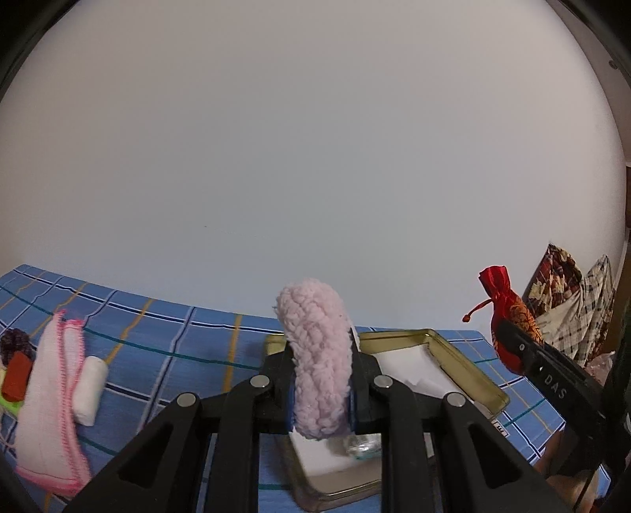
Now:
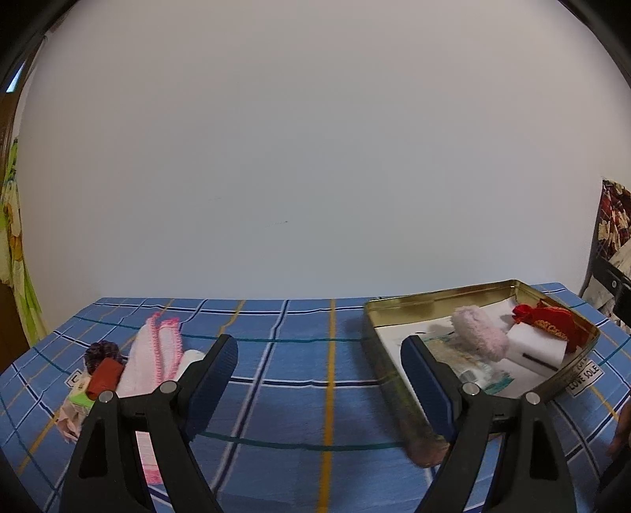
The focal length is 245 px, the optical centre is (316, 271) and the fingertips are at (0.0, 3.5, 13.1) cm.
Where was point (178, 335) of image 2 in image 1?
[81, 338]
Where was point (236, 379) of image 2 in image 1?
[133, 393]
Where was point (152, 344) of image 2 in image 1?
[57, 346]
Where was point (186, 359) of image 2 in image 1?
[87, 367]
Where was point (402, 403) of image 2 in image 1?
[290, 454]
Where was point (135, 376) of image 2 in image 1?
[41, 380]
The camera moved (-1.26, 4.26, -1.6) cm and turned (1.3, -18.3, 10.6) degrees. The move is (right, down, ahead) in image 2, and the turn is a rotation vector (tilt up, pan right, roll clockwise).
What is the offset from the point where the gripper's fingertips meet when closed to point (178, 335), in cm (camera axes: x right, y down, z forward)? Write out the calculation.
Same point in image 1: (81, 338)
Lens distortion: too large to triangulate
Depth by eye ≈ 24.3 cm
Right of the camera ≈ -16.0 cm
Down from the camera ≈ 7.4 cm
Offset = (right, down, depth) - fingertips = (-16.0, 7.4, 24.3) - (0.0, 3.5, 13.1) = (-16.0, 3.9, 11.2) cm
Between the fingers? no
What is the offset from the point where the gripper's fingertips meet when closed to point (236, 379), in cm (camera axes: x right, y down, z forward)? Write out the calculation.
Same point in image 1: (133, 393)
Lens distortion: too large to triangulate
Depth by eye ≈ 23.5 cm
Right of the camera ≈ -8.7 cm
Down from the camera ≈ 11.6 cm
Offset = (right, down, depth) - fingertips = (-8.7, 11.6, 23.5) - (0.0, 3.5, 13.1) = (-8.7, 8.1, 10.4) cm
Between the fingers? no
